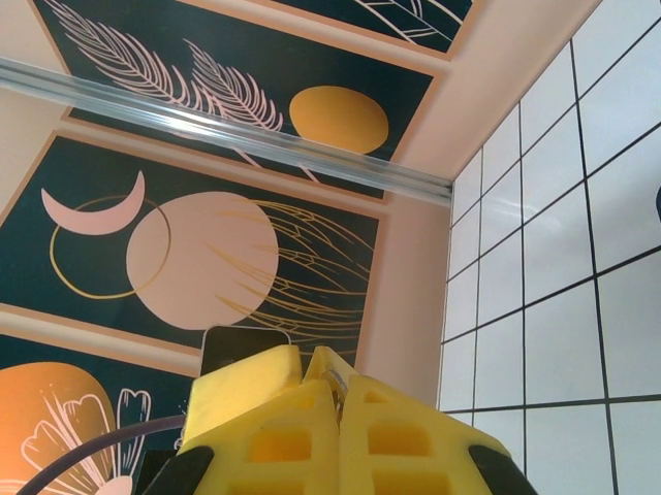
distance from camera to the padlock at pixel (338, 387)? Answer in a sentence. I'd say 85 millimeters.
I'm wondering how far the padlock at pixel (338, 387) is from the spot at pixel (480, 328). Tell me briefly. approx 469 millimeters
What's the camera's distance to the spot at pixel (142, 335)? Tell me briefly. Roughly 628 millimeters from the viewpoint.
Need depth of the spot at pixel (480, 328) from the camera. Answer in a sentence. It's about 510 millimeters away.
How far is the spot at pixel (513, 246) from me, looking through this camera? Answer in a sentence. I'd estimate 479 millimeters.
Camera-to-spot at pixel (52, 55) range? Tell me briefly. 701 millimeters or so.
